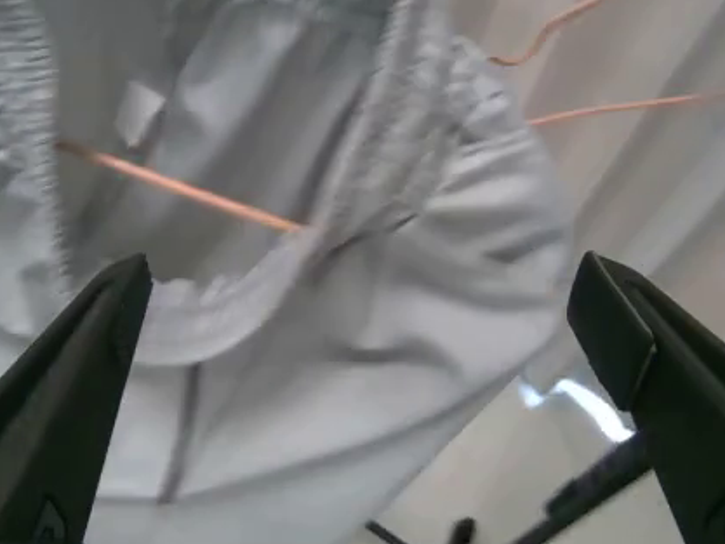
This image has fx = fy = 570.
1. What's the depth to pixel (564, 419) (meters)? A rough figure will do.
~1.35 meters
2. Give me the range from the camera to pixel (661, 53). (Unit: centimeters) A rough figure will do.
~96 centimeters
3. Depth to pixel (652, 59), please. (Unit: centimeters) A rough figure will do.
~97 centimeters
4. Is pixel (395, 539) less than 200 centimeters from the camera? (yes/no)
yes
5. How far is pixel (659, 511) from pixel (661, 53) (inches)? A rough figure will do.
~37 inches
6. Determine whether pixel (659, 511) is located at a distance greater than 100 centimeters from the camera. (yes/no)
yes
